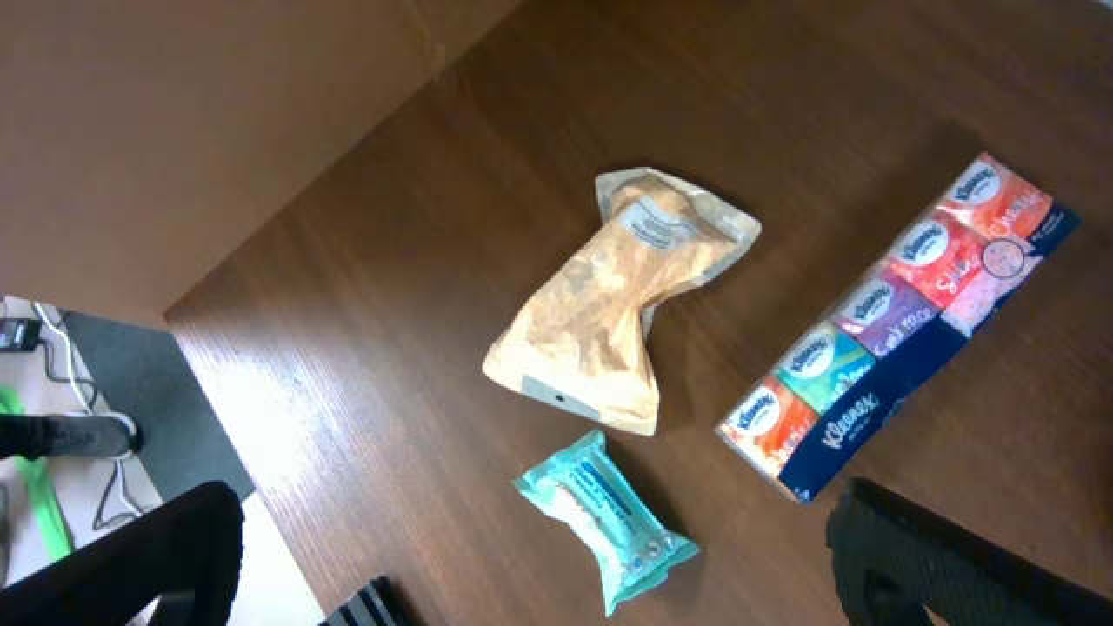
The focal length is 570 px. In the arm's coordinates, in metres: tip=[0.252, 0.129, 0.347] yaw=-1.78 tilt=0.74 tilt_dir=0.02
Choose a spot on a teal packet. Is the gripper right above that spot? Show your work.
Teal packet: pixel (578, 487)
Where the gripper would land: (649, 477)
Error right in the image ≈ -0.049 m
Error up in the image ≈ -0.006 m
Image right, in the arm's axes = (cos(yaw), sin(yaw)) = (cos(-1.78), sin(-1.78)) = (-0.208, -0.978)
Image up, in the arm's axes = (-sin(yaw), cos(yaw)) = (0.978, -0.208)
Move = error right × image right + error up × image up = -0.049 × (-0.208, -0.978) + (-0.006) × (0.978, -0.208) = (0.004, 0.049) m
New position = tip + move = (0.252, 0.129) + (0.004, 0.049) = (0.256, 0.178) m
Distance to move = √(0.004² + 0.049²) = 0.049 m
Lined up (within 0.02 m)? 0.049 ≥ 0.02, so no
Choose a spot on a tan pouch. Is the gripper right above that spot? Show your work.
Tan pouch: pixel (566, 357)
Where the gripper would land: (649, 477)
Error right in the image ≈ -0.060 m
Error up in the image ≈ 0.091 m
Image right, in the arm's axes = (cos(yaw), sin(yaw)) = (cos(-1.78), sin(-1.78)) = (-0.208, -0.978)
Image up, in the arm's axes = (-sin(yaw), cos(yaw)) = (0.978, -0.208)
Move = error right × image right + error up × image up = -0.060 × (-0.208, -0.978) + 0.091 × (0.978, -0.208) = (0.101, 0.040) m
New position = tip + move = (0.252, 0.129) + (0.101, 0.040) = (0.353, 0.169) m
Distance to move = √(0.101² + 0.040²) = 0.109 m
Lined up (within 0.02 m)? 0.109 ≥ 0.02, so no
